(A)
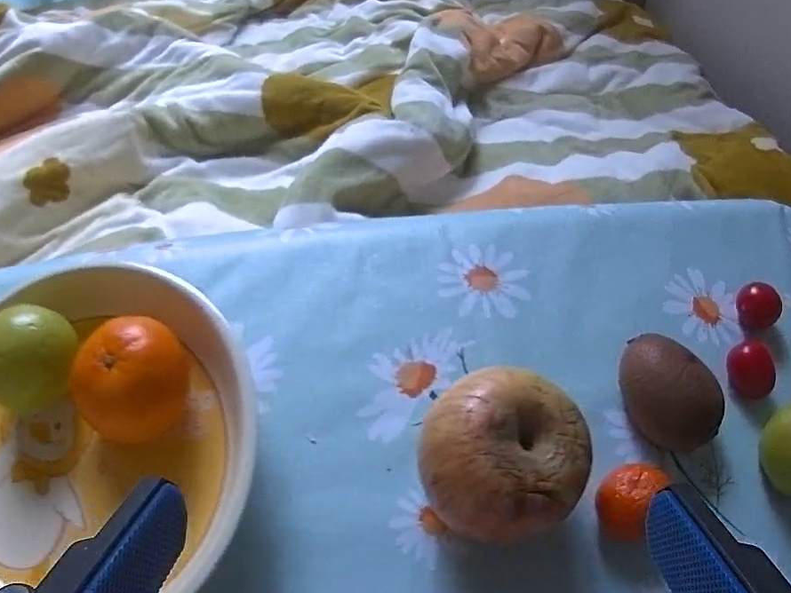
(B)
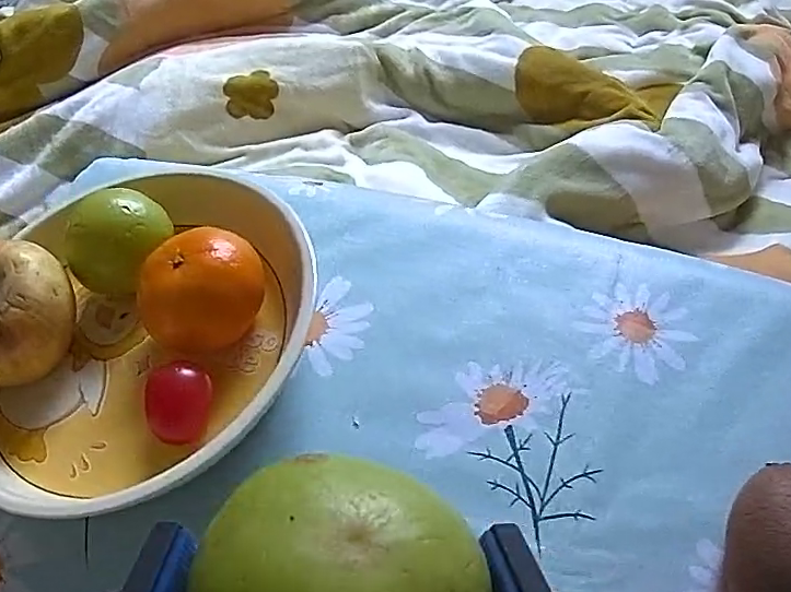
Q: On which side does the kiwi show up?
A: right
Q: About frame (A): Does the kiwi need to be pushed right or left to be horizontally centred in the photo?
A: left
